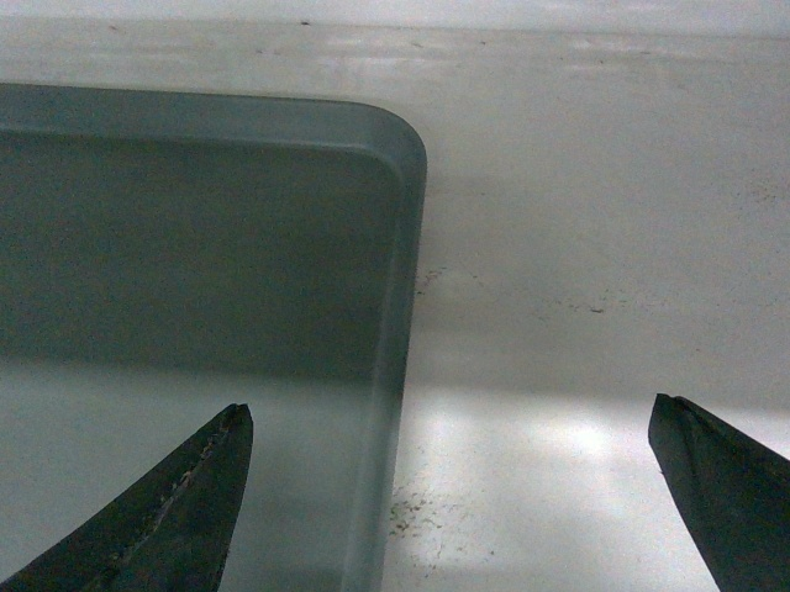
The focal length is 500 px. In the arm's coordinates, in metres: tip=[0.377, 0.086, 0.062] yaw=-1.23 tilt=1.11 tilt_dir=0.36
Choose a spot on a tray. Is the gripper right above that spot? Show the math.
Tray: at (187, 247)
Where the gripper would land: (444, 470)
Offset right in the image ~ -0.090 m
Offset up in the image ~ 0.078 m
Image right, in the arm's axes = (cos(yaw), sin(yaw)) = (cos(-1.23), sin(-1.23)) = (0.334, -0.942)
Image up, in the arm's axes = (-sin(yaw), cos(yaw)) = (0.942, 0.334)
Move = offset right * image right + offset up * image up = -0.090 * (0.334, -0.942) + 0.078 * (0.942, 0.334) = (0.043, 0.111) m
Goal = tip + move = (0.377, 0.086) + (0.043, 0.111) = (0.420, 0.197) m
Distance to move = sqrt(0.043**2 + 0.111**2) = 0.119 m
Lined up (within 0.02 m)? 0.119 >= 0.02, so no
